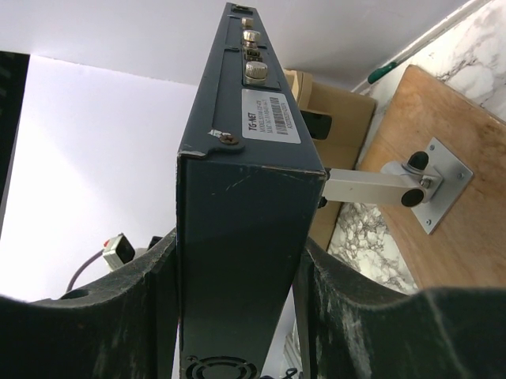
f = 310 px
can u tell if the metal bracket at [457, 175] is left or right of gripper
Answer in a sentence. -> Relative to the end effector, the metal bracket at [457, 175] falls on the right.
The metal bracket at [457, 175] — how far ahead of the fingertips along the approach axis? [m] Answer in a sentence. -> The forward distance from the fingertips along the tool axis to the metal bracket at [457, 175] is 0.178 m.
